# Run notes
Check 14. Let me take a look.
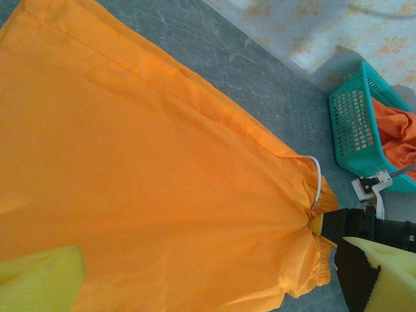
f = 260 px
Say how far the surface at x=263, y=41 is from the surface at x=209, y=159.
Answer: 35.3 cm
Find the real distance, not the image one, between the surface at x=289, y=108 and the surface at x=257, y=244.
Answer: 30.5 cm
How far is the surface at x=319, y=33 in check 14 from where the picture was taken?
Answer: 53.6 cm
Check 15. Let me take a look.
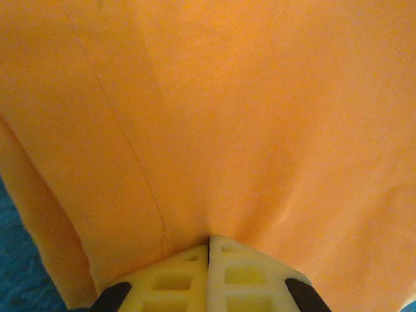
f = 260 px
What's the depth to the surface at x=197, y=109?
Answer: 8.4 cm
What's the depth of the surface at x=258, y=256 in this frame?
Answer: 7.6 cm
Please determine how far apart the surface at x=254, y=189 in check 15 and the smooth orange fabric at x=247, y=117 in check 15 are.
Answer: 2.7 cm
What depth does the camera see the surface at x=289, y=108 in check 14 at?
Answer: 52.7 cm
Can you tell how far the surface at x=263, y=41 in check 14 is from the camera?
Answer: 55.0 cm
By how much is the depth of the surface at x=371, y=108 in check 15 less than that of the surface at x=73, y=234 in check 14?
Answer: 10.2 cm
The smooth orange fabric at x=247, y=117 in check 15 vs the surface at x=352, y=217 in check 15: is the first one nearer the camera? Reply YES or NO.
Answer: YES
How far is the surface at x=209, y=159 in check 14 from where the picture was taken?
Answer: 33.7 cm
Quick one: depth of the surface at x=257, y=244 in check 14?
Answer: 34.0 cm
